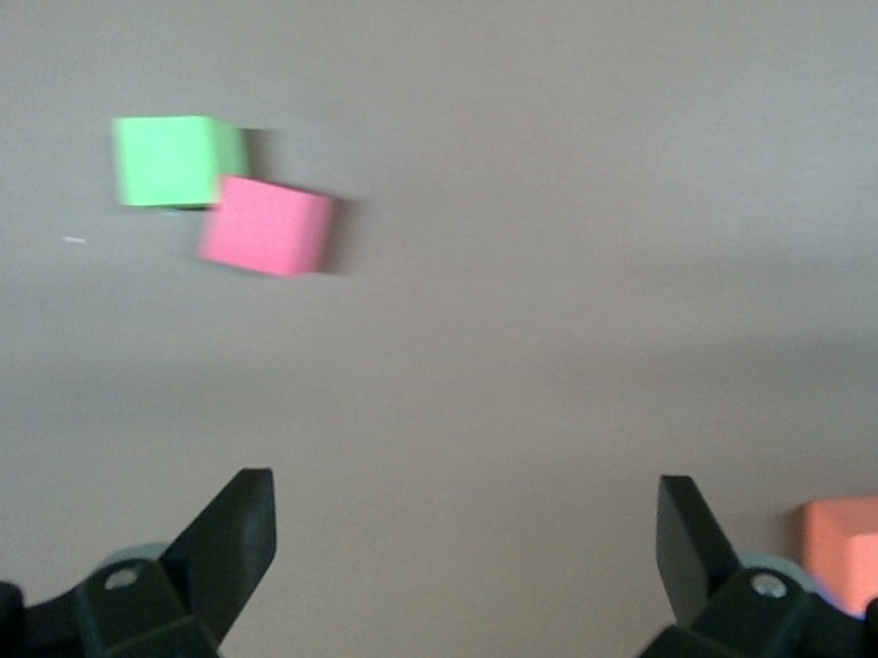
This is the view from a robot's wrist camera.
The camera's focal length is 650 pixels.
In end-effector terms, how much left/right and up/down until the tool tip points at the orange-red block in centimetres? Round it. Right 27cm and down 18cm
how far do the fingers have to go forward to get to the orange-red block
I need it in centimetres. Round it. 29cm
